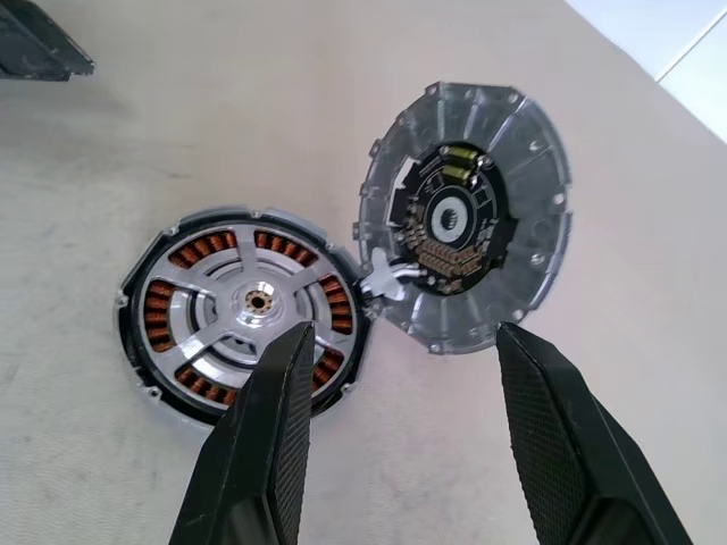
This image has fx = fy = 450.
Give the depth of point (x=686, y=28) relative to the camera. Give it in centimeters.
Around 50.1 centimeters
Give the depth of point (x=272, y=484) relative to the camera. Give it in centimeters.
Around 6.4 centimeters
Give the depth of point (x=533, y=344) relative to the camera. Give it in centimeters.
Around 9.2 centimeters
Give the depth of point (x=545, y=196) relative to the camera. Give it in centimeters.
Around 12.1 centimeters
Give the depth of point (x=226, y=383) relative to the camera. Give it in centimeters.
Around 15.5 centimeters
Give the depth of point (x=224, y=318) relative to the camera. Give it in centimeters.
Around 16.2 centimeters
